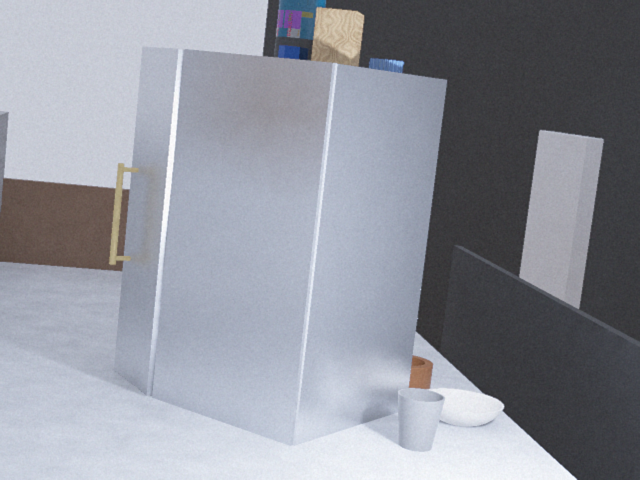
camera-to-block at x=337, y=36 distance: 1.61 m
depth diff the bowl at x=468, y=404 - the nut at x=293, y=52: 0.26 m
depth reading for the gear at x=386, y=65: 1.72 m
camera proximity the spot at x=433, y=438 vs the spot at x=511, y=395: the spot at x=433, y=438
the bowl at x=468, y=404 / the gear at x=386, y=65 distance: 0.60 m
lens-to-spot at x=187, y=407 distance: 1.74 m
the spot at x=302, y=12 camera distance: 1.78 m
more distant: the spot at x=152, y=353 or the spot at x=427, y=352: the spot at x=427, y=352
